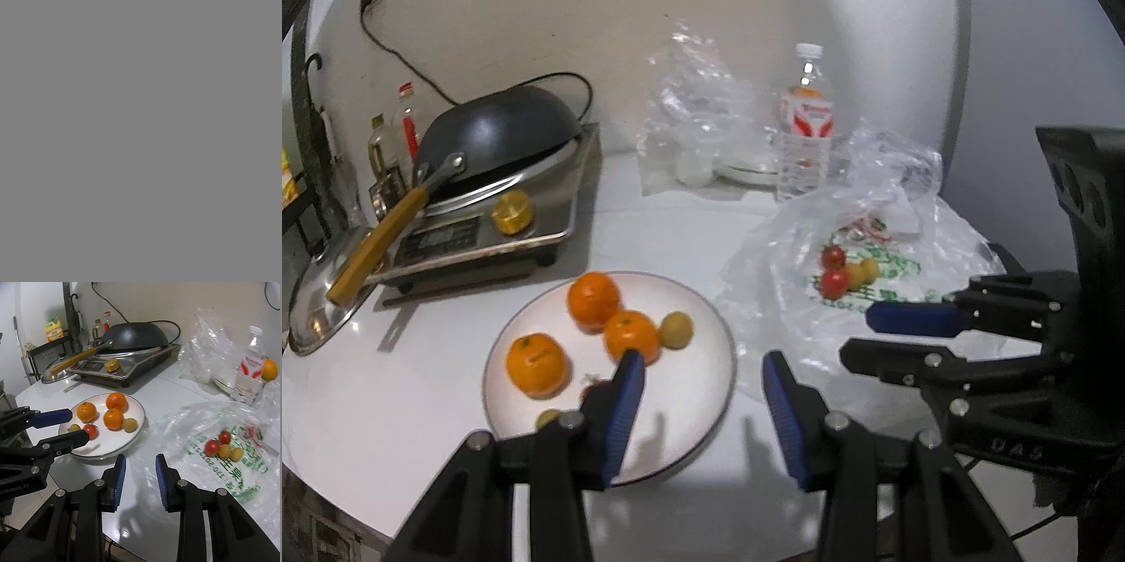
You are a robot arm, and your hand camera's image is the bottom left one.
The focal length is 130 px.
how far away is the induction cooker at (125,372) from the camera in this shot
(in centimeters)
Approx. 31.4 cm
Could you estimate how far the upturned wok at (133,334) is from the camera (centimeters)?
Approx. 40.5 cm
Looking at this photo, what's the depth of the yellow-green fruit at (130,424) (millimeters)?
Approx. 238 mm
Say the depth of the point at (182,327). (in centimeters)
Approx. 49.3 cm
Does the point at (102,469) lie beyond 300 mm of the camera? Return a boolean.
False
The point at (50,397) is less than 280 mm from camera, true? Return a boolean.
False
